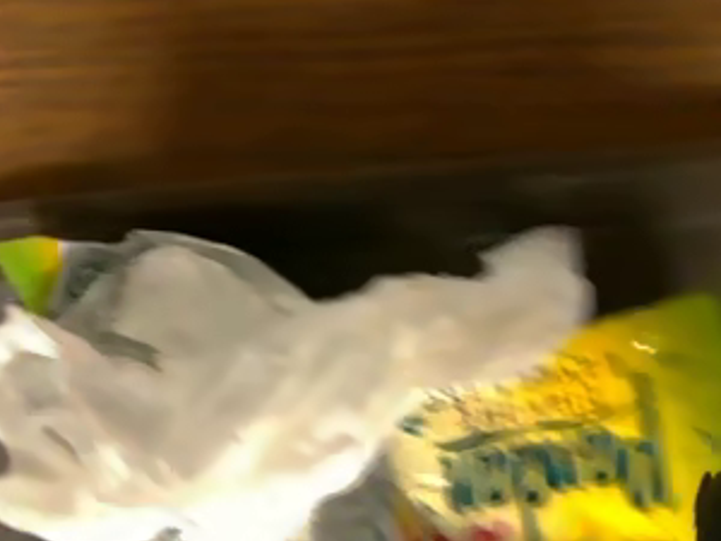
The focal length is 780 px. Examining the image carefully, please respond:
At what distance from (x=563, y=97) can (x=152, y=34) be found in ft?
0.311

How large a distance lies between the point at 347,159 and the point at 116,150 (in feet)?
0.175

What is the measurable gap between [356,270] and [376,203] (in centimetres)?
1.5

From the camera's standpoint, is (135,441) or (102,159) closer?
(135,441)

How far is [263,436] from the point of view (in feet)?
0.446

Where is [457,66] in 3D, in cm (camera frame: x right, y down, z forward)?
(2.2, -4.6, 17.4)

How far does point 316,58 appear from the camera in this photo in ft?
0.576

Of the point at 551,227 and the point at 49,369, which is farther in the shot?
the point at 551,227

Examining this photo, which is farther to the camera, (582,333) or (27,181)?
(27,181)

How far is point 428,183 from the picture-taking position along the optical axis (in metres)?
0.172

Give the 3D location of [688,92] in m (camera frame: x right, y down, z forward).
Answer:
(0.072, -0.039, 0.172)

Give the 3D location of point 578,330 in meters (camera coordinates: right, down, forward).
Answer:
(0.041, 0.011, 0.150)

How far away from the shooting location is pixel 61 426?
0.131 metres

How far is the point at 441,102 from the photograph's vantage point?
0.174 m

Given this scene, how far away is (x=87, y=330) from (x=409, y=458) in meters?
0.064

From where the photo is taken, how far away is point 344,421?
0.139 m

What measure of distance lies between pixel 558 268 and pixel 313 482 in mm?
59

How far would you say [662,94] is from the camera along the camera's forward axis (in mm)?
172

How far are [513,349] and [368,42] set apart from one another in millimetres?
79

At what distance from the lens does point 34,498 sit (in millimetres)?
132

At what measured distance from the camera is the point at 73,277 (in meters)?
0.138
